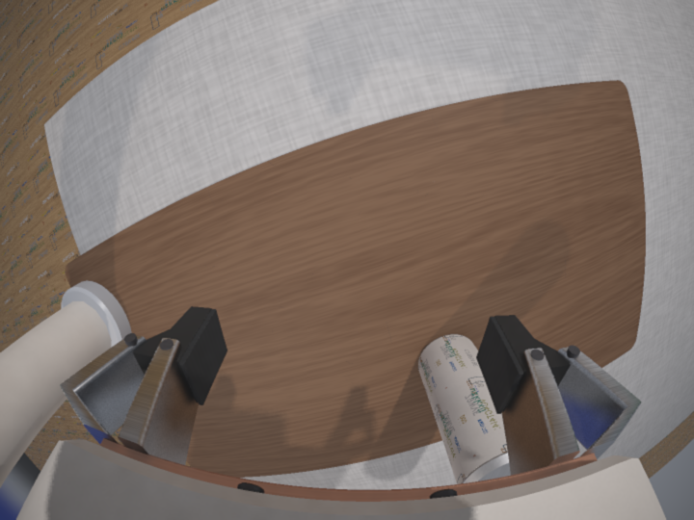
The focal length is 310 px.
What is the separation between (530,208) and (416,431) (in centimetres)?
24.1

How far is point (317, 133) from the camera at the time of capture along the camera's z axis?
203 millimetres

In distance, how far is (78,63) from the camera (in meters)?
0.782

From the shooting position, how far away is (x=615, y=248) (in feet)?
0.750

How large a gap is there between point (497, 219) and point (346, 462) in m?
0.294

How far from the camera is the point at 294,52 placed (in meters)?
0.185

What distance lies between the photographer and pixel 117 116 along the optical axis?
0.191 meters

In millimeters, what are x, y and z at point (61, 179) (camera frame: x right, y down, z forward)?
(-275, -77, 203)

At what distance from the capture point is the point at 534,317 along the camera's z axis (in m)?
0.247

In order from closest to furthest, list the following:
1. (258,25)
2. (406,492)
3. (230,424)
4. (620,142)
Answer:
(406,492) < (258,25) < (620,142) < (230,424)

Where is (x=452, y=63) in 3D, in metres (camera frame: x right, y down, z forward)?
(0.077, -0.144, 0.187)

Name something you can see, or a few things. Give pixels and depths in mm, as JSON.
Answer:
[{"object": "can", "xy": [464, 409], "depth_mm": 166}]

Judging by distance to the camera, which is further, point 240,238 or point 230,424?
point 230,424

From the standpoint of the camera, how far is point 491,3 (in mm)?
169

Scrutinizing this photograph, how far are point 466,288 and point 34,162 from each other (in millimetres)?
1787

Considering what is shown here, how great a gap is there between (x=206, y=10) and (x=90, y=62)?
130.5 centimetres

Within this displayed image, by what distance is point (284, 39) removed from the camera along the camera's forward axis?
0.596 ft

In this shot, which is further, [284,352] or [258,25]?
[284,352]
